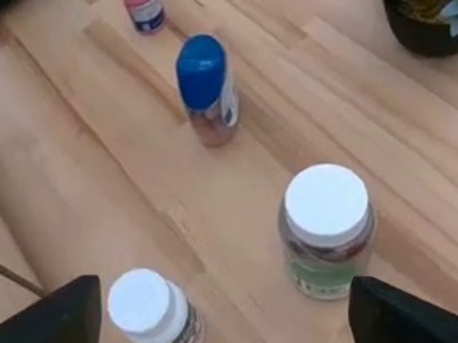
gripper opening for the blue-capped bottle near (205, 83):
4.7 centimeters
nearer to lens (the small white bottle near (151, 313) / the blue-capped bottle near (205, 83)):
the small white bottle
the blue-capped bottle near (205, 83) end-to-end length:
9.9 centimeters
